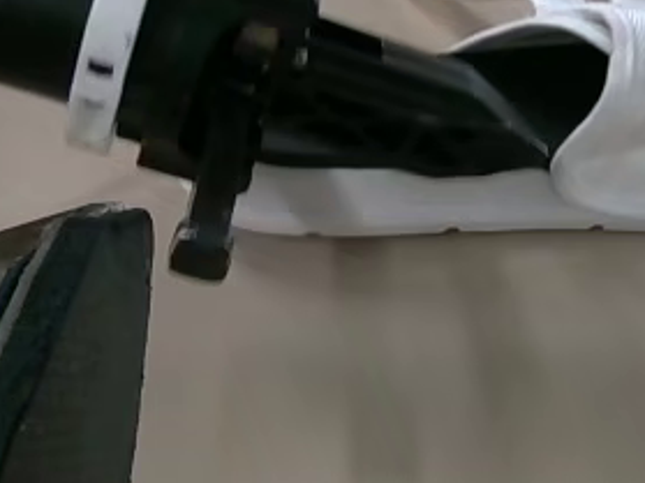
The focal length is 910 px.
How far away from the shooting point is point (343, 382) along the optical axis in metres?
0.237

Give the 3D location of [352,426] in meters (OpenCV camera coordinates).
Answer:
(0.008, 0.044, 0.225)

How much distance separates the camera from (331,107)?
220mm

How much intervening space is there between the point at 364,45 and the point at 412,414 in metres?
0.092

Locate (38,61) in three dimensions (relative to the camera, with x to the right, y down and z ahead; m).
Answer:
(-0.064, -0.041, 0.203)

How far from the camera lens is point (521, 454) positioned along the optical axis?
0.222m

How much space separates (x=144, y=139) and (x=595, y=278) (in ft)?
0.474

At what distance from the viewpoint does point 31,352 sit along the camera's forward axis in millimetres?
69

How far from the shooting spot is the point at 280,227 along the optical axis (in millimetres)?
273

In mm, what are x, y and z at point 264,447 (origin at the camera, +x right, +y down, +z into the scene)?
(-13, 48, 219)

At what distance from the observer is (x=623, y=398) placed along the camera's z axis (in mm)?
238

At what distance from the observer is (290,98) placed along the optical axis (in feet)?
0.712

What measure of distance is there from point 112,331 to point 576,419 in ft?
0.564

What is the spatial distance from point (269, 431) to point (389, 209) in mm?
80

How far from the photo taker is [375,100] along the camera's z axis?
8.58 inches

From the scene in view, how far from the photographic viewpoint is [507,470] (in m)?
0.217

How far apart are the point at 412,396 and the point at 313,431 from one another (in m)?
0.028

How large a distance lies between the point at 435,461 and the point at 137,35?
4.70 inches
